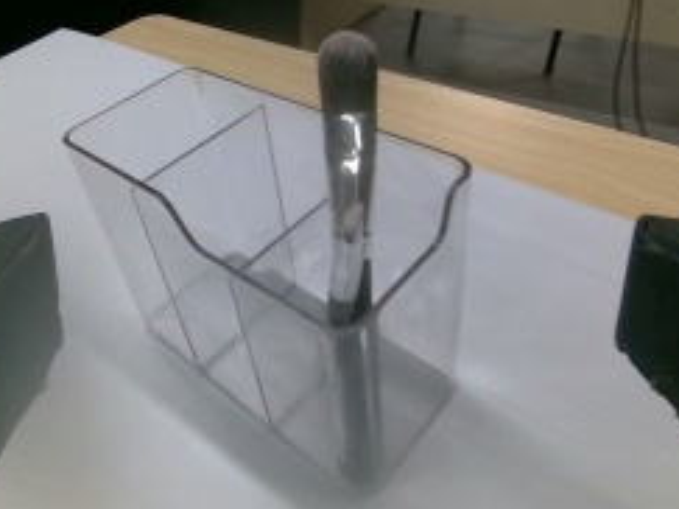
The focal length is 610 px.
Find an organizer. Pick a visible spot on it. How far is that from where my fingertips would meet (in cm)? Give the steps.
Where the fingertips would meet: pixel (331, 232), depth ≈ 11.2 cm
Organizer: pixel (199, 163), depth ≈ 20.4 cm
Forward = object depth - fingertip depth = 20.4 - 11.2 = 9.2 cm
Right of the fingertips ≈ -3.7 cm
Down from the fingertips ≈ -1.8 cm
Distance = √(forward² + right² + down²) = √(9.2² + (-3.7)² + (-1.8)²) = 10.1 cm
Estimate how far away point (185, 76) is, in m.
0.24
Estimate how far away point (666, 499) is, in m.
0.18
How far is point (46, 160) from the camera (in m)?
0.40
